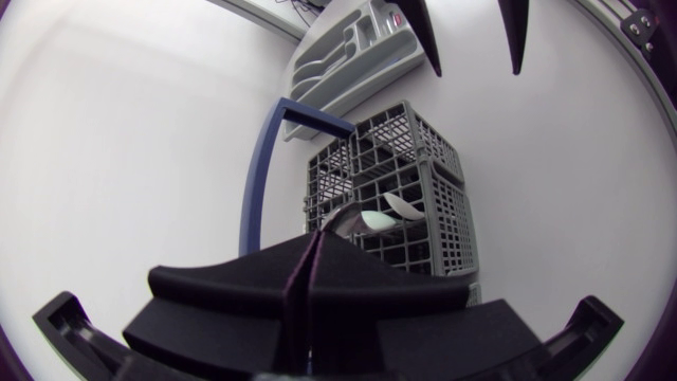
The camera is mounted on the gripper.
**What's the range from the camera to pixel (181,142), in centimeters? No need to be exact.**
I'd say 63 cm.

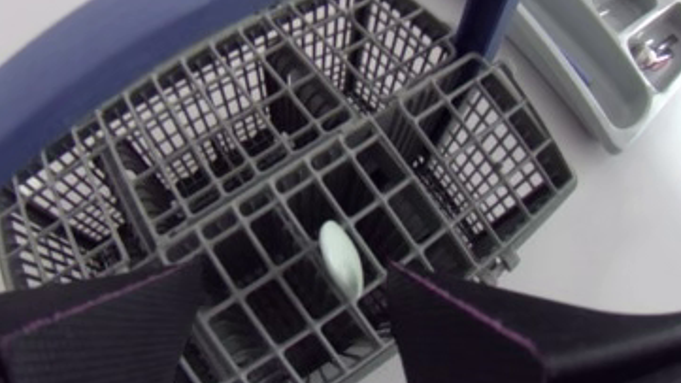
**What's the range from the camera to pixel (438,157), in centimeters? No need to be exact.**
I'd say 16 cm.

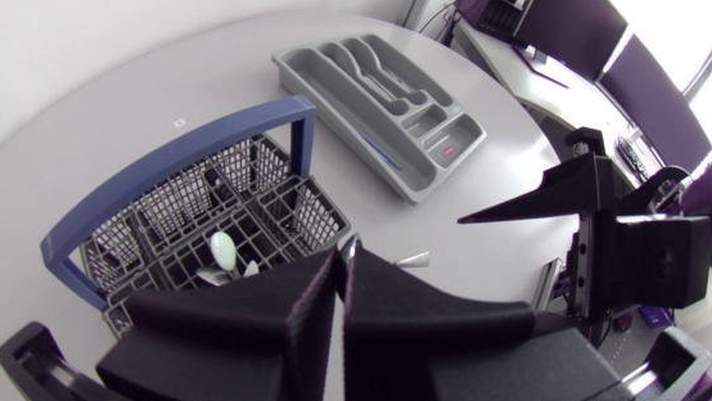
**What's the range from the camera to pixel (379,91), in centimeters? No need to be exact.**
I'd say 54 cm.

